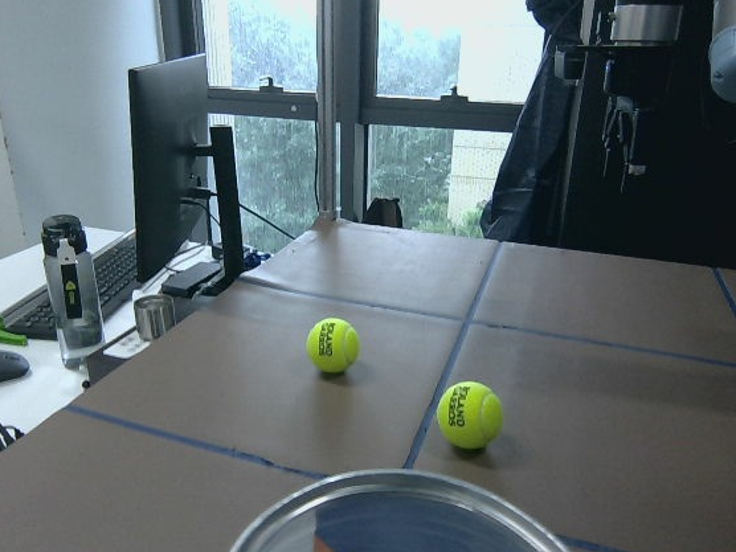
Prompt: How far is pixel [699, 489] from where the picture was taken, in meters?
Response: 0.61 m.

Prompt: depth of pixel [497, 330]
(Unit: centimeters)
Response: 93 cm.

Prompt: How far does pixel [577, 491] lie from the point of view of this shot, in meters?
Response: 0.60 m.

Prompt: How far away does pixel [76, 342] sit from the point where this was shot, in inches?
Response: 39 in.

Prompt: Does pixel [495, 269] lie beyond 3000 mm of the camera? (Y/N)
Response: N.

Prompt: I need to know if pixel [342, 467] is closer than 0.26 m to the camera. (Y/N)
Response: N.

